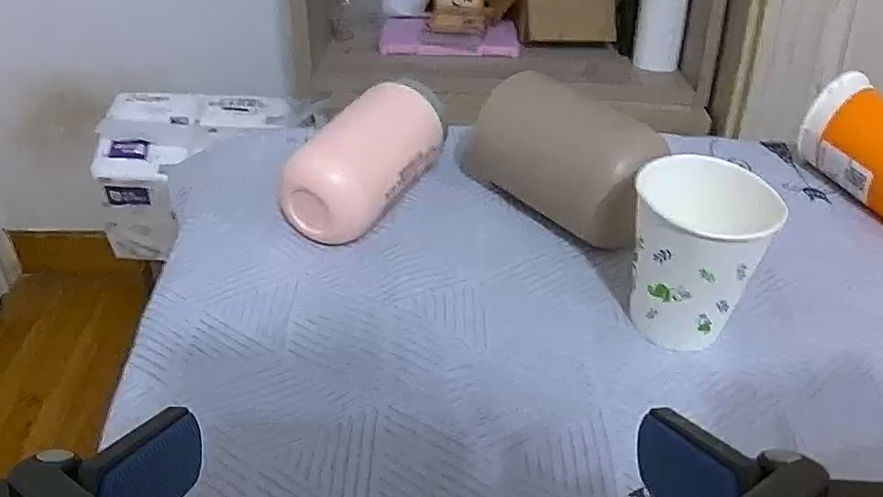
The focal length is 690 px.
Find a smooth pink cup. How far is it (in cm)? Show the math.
Pixel: (339, 182)
Edge pixels: (327, 124), (398, 196)
Span in the image = √((398 − 327)² + (196 − 124)²) = 101 px
Physical span ≈ 5.7 cm
Distance = focal length × physical span ÷ span in the image = 690 × 5.7 ÷ 101 = 38.9 cm
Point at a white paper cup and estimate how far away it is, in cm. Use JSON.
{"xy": [676, 273], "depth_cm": 29.7}
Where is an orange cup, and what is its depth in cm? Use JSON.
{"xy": [859, 141], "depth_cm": 40.3}
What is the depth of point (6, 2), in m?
1.06
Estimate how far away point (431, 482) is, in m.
0.27
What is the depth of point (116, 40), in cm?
112.0
